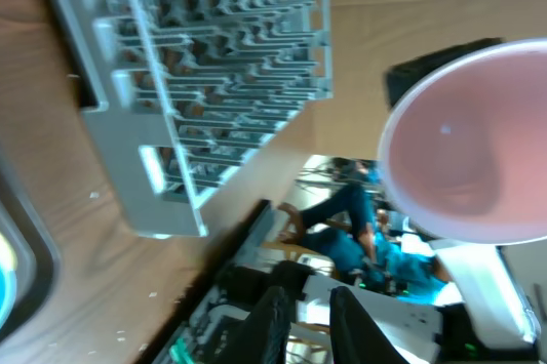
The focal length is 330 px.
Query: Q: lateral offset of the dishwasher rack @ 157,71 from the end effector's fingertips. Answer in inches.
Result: left: 4.8 inches
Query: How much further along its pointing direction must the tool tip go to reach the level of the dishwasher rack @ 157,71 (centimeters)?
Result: 21.5 centimeters
